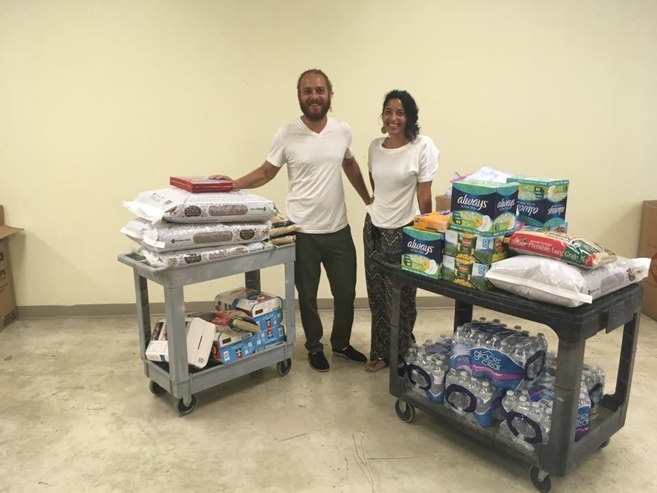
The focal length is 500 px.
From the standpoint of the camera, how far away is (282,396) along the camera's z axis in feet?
8.75

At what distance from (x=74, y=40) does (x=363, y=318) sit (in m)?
2.86

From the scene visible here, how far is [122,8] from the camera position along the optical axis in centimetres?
343

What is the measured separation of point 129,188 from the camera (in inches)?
145

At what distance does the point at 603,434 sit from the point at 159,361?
6.79 ft

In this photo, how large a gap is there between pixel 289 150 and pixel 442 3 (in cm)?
178

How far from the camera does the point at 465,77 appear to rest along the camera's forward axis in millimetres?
3703

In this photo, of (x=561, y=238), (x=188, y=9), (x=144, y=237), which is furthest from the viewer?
(x=188, y=9)

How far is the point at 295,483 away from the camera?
78.8 inches

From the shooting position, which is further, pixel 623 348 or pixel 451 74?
pixel 451 74

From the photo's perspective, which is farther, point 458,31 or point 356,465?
point 458,31

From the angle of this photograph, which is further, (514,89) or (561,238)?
(514,89)

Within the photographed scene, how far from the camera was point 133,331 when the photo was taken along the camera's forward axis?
3576 mm

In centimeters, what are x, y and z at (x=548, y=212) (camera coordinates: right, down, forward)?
(87, -13, 198)

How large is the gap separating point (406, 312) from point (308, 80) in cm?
136

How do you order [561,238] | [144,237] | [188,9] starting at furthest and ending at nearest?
[188,9] → [144,237] → [561,238]

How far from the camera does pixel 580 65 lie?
3.71 metres

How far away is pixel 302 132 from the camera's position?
2770 mm

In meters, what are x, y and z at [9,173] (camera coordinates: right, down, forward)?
(-2.30, -0.53, 3.61)

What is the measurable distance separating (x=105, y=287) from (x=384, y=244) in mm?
2333

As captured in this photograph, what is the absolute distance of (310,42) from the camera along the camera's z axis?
3596 millimetres

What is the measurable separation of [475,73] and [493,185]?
2125 mm

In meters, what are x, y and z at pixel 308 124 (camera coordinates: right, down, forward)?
(-0.11, -0.68, 2.80)
